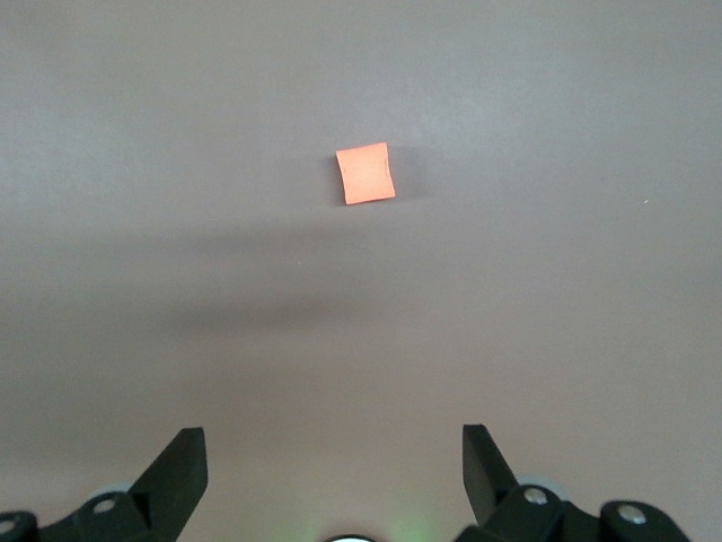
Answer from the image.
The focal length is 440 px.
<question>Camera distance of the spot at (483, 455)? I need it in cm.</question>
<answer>approximately 12.5 centimeters</answer>
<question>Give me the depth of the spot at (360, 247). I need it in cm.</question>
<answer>approximately 58.8 centimeters</answer>
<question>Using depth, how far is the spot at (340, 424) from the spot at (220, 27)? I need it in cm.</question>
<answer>approximately 55.4 centimeters</answer>
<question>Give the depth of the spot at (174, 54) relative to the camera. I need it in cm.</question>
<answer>approximately 53.5 centimeters</answer>
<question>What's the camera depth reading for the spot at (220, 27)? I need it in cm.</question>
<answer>approximately 52.7 centimeters</answer>
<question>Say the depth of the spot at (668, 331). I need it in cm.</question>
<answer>approximately 60.2 centimeters</answer>
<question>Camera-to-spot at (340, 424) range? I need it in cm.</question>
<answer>approximately 64.6 centimeters</answer>
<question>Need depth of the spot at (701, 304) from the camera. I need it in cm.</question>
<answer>approximately 59.2 centimeters</answer>
